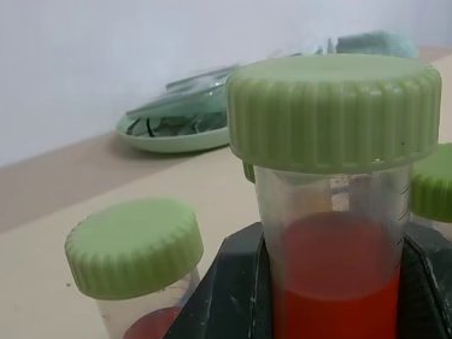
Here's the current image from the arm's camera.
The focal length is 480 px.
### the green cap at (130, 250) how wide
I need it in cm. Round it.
3 cm

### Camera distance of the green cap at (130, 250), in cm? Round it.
12 cm

